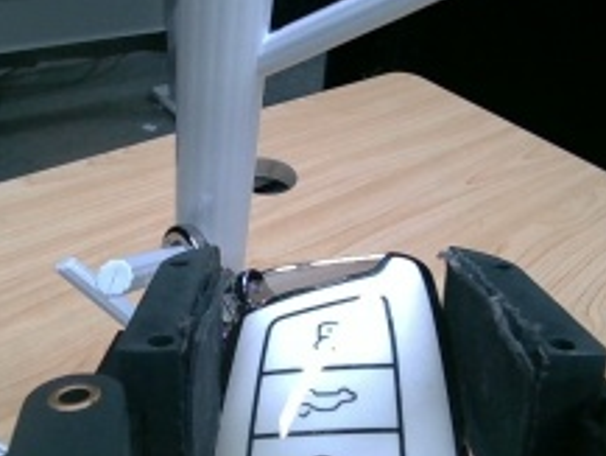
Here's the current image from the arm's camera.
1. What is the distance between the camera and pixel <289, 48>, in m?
0.129
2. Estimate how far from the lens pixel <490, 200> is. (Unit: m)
0.455
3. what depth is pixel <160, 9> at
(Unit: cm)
165.6
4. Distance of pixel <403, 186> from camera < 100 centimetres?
Yes.
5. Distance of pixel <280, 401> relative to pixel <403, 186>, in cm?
37.9
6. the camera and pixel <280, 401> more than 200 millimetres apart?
No.
